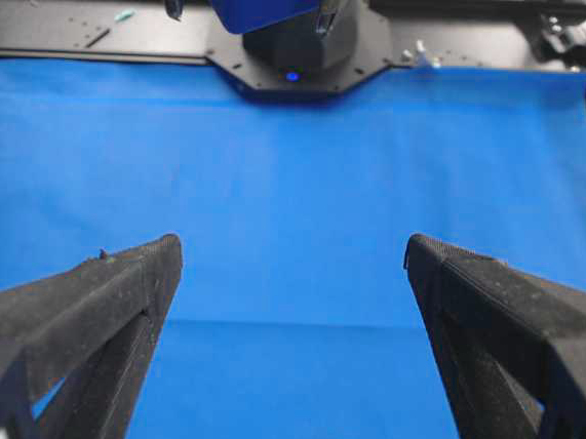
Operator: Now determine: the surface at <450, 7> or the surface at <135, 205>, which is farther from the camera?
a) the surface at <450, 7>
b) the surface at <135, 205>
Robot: a
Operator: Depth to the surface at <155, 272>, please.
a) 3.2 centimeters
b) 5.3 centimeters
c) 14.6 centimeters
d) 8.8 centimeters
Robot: c
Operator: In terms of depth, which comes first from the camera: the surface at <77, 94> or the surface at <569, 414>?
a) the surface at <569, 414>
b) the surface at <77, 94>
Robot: a
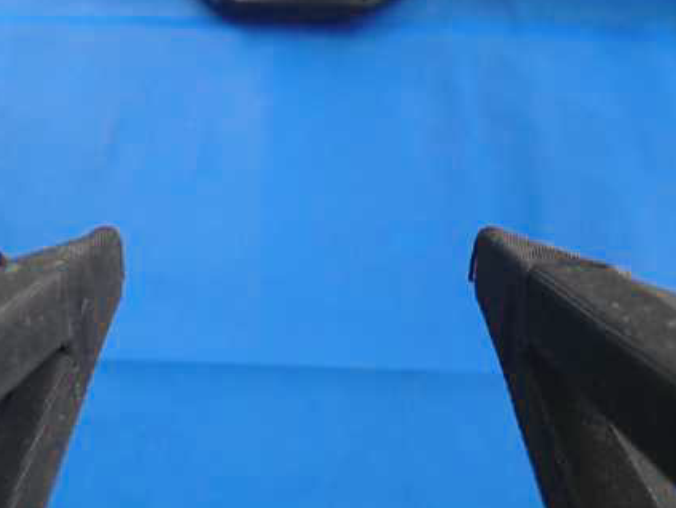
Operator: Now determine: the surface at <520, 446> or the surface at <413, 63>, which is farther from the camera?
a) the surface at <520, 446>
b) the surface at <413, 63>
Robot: b
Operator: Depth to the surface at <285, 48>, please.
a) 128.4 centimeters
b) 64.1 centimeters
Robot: b
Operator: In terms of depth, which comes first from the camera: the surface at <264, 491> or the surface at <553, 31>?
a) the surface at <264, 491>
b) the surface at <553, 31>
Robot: a
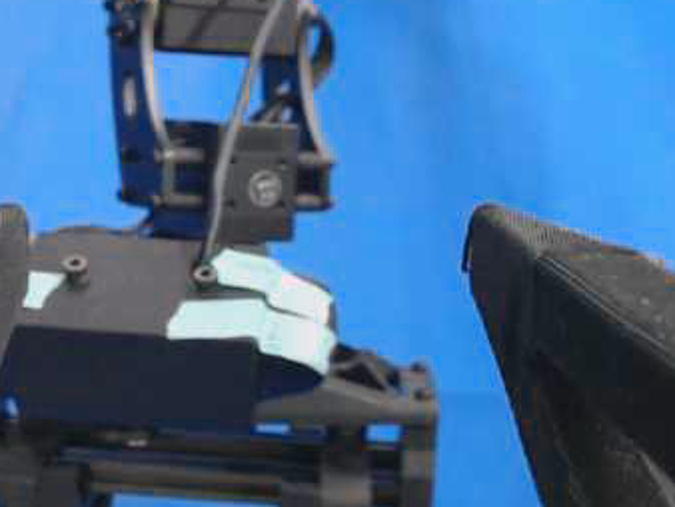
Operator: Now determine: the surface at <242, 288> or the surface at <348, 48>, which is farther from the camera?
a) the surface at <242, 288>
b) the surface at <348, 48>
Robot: b
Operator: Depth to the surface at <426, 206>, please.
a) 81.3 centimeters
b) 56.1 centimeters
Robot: b
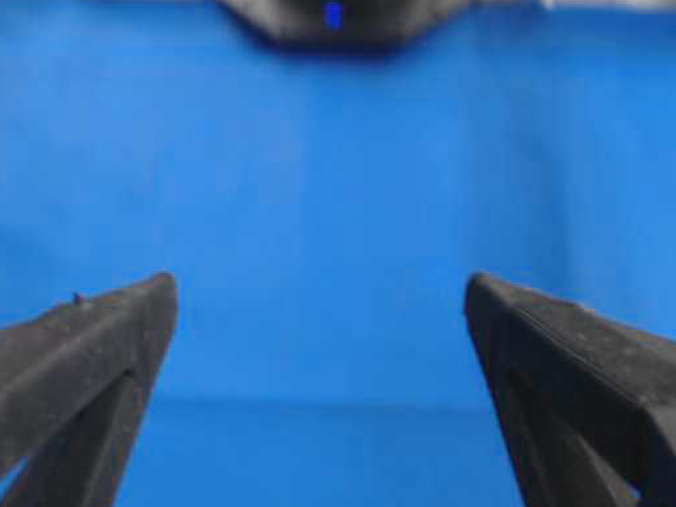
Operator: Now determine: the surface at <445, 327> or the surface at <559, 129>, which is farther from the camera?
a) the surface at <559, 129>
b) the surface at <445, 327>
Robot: a
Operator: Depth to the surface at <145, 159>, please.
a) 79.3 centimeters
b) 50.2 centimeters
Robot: b
